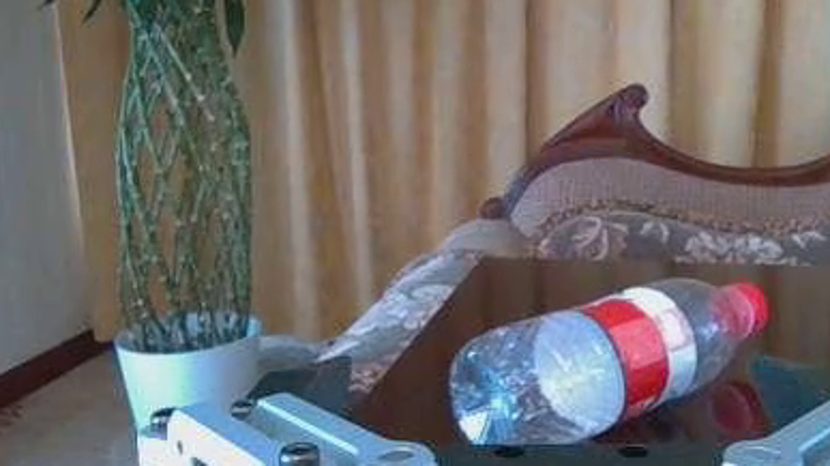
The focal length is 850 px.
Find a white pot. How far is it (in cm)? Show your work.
Position in the image: (217, 374)
Edges: (123, 381), (258, 367)
Size in the image = sqrt((258 - 123)**2 + (381 - 367)**2) = 136 px
Physical size ~ 29.1 cm
Depth = focal length * physical size / size in the image = 850 * 29.1 / 136 = 181.9 cm
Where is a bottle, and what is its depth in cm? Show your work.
Position in the image: (556, 379)
Edges: (594, 303), (627, 417)
Size in the image = sqrt((627 - 594)**2 + (417 - 303)**2) = 119 px
Physical size ~ 5.7 cm
Depth = focal length * physical size / size in the image = 850 * 5.7 / 119 = 40.7 cm
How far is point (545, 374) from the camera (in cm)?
38.8
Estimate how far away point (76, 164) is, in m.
2.681
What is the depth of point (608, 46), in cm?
240.1
